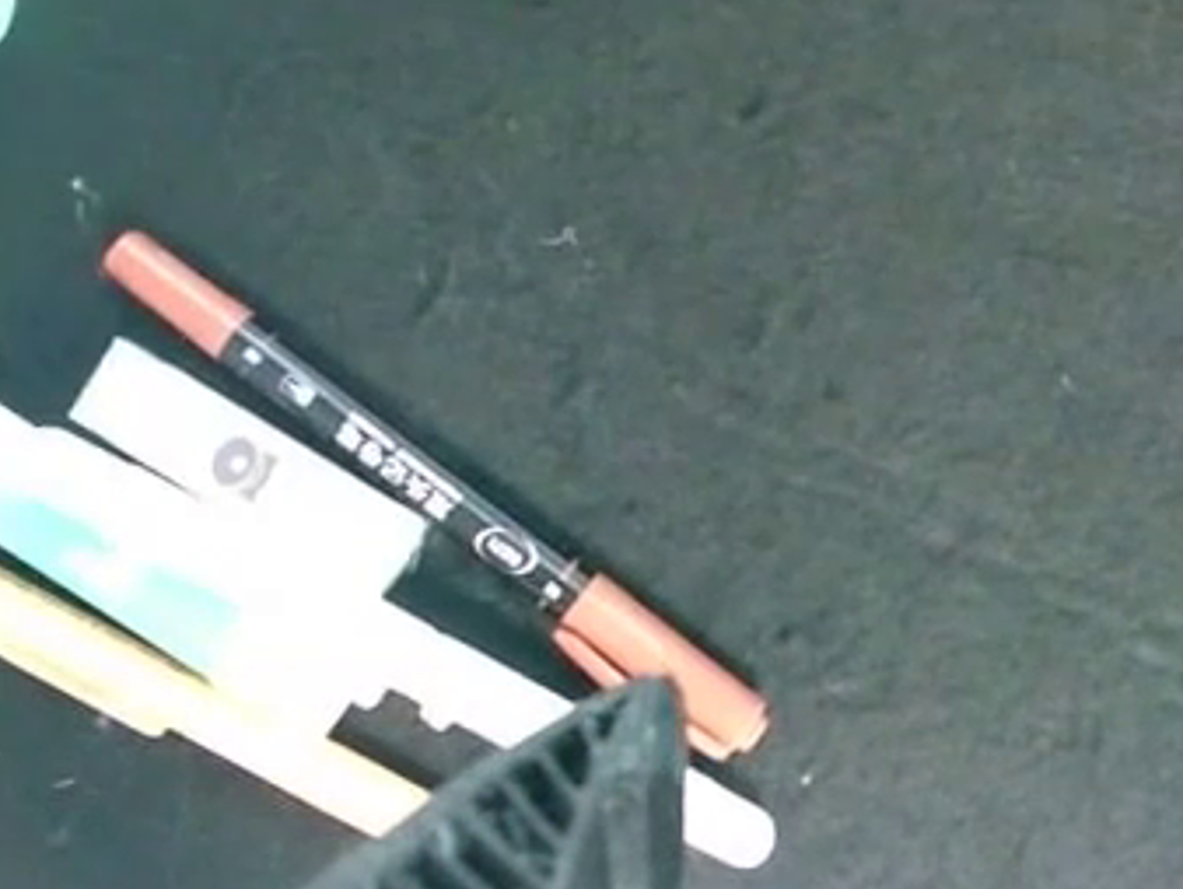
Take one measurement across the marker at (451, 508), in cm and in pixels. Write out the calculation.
Actual span ≈ 14.8 cm
Edges: (115, 239), (749, 747)
Apparent span = √((749 − 115)² + (747 − 239)²) = 812 px
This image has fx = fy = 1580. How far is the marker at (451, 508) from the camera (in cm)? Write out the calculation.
Depth = focal length × actual span ÷ apparent span = 1580 × 14.8 ÷ 812 = 28.8 cm
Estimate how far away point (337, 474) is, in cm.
28.6
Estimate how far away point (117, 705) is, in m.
0.289
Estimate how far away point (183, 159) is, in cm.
29.8
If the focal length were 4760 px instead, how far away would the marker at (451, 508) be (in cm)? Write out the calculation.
Depth = focal length × actual span ÷ apparent span = 4760 × 14.8 ÷ 812 = 86.8 cm
